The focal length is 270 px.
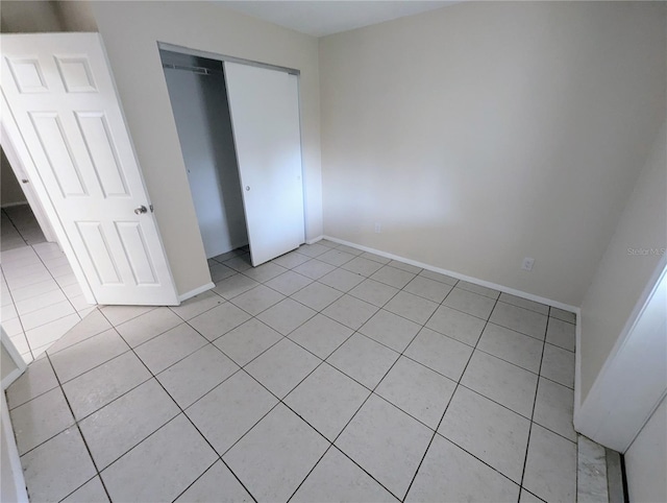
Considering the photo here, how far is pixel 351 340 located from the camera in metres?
2.04

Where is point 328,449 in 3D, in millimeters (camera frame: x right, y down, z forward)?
(-24, 998, 1340)

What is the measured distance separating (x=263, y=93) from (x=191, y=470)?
2.97 meters

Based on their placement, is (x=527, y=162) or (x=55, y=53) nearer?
(x=55, y=53)

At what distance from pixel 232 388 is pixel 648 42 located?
331 centimetres

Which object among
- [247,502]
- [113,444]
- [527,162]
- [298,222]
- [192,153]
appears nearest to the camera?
[247,502]

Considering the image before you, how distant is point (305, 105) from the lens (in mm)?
3123

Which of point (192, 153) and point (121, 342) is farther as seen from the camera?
point (192, 153)

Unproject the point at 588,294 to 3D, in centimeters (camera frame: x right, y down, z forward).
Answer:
(205, 35, 214)

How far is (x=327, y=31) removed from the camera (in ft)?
9.18

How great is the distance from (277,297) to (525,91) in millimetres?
2677

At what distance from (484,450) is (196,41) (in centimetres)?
331

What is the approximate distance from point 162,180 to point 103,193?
0.41 metres

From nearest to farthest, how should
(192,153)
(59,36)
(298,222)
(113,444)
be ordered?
(113,444)
(59,36)
(192,153)
(298,222)

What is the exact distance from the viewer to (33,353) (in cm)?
193

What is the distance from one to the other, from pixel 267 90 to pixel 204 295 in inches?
84.6

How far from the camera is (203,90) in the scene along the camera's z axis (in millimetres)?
2816

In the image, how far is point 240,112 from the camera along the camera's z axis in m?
2.53

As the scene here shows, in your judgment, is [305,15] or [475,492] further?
[305,15]

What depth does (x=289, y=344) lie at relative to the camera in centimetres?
200

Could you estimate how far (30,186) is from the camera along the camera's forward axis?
357 cm

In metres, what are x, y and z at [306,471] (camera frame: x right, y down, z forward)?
(-0.13, 1.04, 1.25)

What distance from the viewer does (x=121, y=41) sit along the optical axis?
5.72 feet
